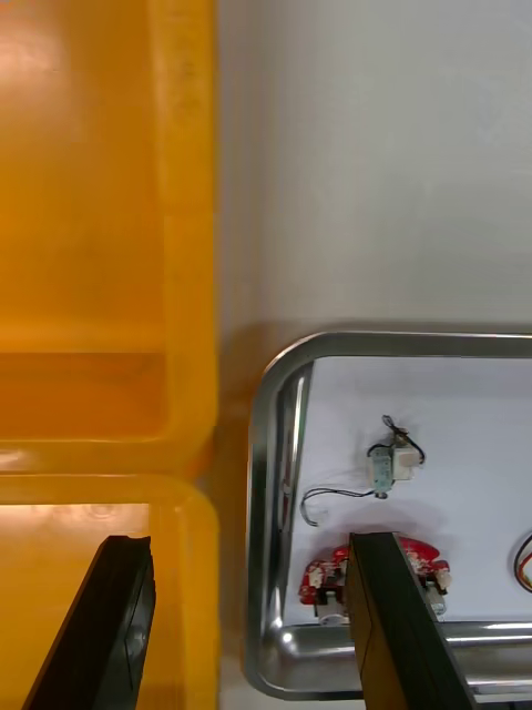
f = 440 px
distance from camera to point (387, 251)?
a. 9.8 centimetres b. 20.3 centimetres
b
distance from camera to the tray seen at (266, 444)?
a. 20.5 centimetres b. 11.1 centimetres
a
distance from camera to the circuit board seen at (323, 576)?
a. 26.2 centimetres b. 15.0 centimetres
a
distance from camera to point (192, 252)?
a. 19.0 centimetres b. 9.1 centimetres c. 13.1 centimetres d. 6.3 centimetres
c
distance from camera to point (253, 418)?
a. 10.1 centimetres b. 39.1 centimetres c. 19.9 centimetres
c
